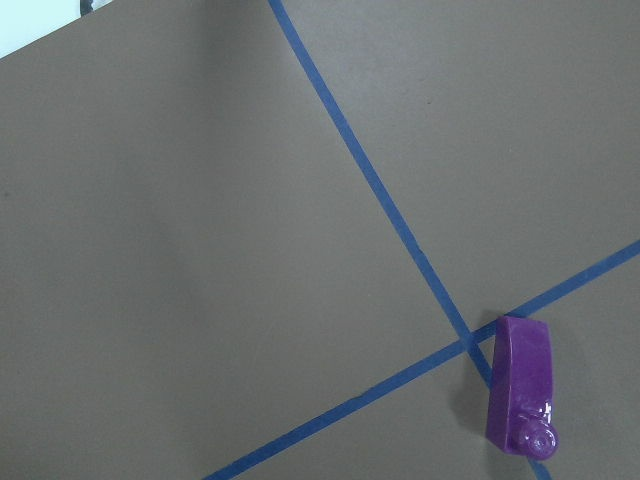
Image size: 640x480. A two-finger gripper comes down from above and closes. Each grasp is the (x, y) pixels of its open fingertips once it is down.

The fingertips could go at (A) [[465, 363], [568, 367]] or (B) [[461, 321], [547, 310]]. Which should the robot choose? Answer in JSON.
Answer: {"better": "A", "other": "slips"}

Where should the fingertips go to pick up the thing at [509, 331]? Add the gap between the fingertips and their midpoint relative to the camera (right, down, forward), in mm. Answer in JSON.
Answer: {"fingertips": [[485, 378], [557, 387]], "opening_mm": 55, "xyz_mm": [152, 106, 351]}

